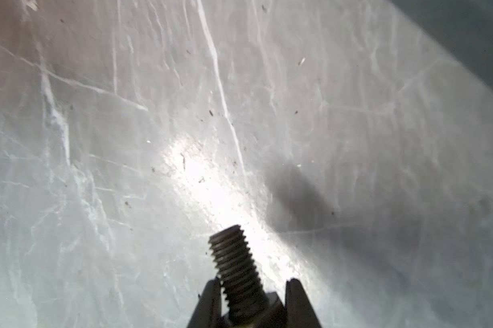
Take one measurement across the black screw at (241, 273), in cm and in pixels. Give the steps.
Real span: about 1.2 cm
Opposite edges: (220, 281), (256, 268)
Span in pixels = sqrt((256 - 220)^2 + (281 - 268)^2) = 38 px
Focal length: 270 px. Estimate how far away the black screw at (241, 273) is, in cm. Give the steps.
Distance from the camera = focal length * real span / span in pixels = 270 * 1.2 / 38 = 8.5 cm
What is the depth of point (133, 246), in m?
0.149
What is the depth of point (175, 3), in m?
0.125
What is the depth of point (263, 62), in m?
0.116
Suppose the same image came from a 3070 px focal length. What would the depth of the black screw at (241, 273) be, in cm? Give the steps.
Distance from the camera = focal length * real span / span in pixels = 3070 * 1.2 / 38 = 96.9 cm
